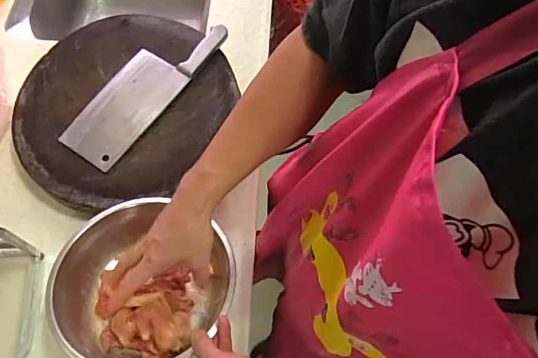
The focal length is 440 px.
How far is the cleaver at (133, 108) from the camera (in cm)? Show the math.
Edges: (218, 25), (90, 164)
Actual size ≈ 30.7 cm
Size in the image = sqrt((218 - 90)^2 + (164 - 25)^2) = 189 px
Depth = focal length * actual size / size in the image = 440 * 30.7 / 189 = 71.5 cm
